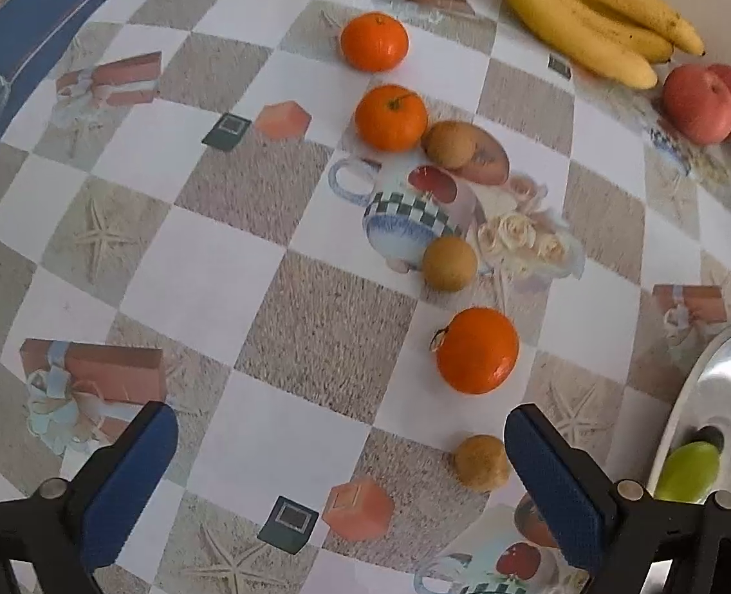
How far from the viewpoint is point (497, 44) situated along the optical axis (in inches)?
9.21

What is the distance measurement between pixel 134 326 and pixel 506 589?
22.7 centimetres

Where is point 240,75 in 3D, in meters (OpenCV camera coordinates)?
(-0.074, -0.136, 0.206)

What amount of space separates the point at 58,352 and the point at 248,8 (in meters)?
0.256

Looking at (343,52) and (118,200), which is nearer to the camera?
(118,200)

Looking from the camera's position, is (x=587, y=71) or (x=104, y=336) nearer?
(x=104, y=336)

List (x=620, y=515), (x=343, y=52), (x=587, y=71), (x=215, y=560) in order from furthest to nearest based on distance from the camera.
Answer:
(x=587, y=71)
(x=343, y=52)
(x=215, y=560)
(x=620, y=515)

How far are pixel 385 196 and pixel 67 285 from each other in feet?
0.575

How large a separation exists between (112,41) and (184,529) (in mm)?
322

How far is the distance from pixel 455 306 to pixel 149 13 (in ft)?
0.993

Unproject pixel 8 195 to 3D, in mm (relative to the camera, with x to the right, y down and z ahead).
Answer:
(-230, -65, 172)

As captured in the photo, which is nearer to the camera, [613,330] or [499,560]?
[499,560]

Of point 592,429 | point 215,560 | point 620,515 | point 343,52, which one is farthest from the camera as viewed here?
point 343,52

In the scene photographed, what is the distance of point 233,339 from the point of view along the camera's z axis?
0.170 metres

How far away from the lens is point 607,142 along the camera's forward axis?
0.222 metres

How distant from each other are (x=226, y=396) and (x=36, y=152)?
21.0cm

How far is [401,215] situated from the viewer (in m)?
0.194

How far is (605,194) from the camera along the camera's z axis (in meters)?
0.212

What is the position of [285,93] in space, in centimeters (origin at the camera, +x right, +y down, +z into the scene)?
(-4.5, -11.9, 20.6)

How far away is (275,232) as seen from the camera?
7.29 inches

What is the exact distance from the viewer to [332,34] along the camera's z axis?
0.718ft

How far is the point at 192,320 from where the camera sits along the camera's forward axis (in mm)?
170

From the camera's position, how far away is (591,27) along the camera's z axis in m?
0.220
